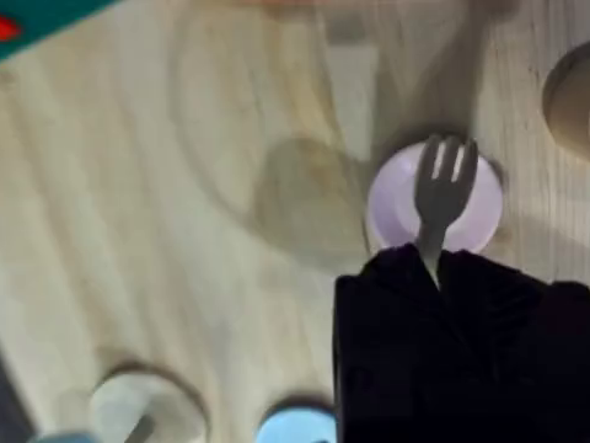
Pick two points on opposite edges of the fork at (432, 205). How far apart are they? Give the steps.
Physical size ~ 2.1 cm
Opposite edges: (414, 201), (461, 213)
Apparent size = sqrt((461 - 414)**2 + (213 - 201)**2) = 49 px
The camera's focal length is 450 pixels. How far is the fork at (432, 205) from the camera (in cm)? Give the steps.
Distance = focal length * physical size / apparent size = 450 * 2.1 / 49 = 19.3 cm
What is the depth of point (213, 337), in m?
0.337
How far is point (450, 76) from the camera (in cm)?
25.8
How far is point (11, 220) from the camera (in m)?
0.330
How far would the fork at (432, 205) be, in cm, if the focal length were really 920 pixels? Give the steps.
Distance = focal length * physical size / apparent size = 920 * 2.1 / 49 = 39.4 cm
